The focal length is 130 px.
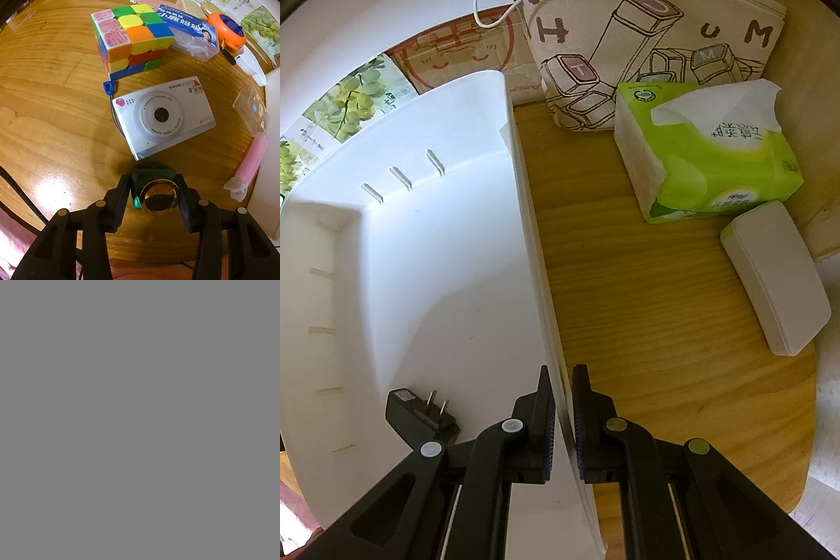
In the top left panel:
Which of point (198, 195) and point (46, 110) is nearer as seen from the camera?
point (198, 195)

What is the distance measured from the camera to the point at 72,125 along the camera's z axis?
4.89 inches

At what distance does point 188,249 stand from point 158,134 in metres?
0.18

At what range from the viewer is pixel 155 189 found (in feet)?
0.29

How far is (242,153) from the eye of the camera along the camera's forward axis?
0.492ft

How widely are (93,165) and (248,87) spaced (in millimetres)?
220

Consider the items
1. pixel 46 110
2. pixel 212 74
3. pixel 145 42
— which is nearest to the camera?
pixel 145 42

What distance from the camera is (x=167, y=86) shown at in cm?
11.4

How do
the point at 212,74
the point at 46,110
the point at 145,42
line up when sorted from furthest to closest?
the point at 212,74, the point at 46,110, the point at 145,42

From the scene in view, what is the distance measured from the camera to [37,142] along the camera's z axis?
0.12 metres

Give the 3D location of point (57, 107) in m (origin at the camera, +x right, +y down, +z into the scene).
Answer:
(-0.092, -0.036, 0.122)

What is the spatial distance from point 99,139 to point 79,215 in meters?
0.08

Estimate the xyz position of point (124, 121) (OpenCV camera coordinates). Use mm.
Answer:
(-13, -15, 109)

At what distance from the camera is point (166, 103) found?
110 millimetres

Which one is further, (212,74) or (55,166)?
(212,74)

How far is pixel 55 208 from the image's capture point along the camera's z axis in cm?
12.0

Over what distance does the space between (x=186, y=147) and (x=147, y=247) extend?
140mm

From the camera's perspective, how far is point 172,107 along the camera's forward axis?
11.0 centimetres

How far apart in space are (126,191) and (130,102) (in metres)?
0.07

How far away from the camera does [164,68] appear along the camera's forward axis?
0.447 ft

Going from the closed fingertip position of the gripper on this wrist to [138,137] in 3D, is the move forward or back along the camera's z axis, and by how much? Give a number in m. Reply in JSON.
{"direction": "back", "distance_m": 0.018}

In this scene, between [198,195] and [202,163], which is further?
[202,163]

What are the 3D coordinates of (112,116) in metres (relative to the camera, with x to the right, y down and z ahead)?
(-0.027, -0.023, 0.127)

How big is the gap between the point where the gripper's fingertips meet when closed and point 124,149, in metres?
0.04

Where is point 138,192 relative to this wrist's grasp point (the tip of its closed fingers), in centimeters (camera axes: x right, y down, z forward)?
(-1.2, 0.2, -3.1)

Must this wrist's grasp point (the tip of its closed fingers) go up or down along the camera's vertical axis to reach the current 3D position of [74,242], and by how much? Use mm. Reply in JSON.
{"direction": "down", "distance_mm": 21}

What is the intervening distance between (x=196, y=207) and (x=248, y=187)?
170mm
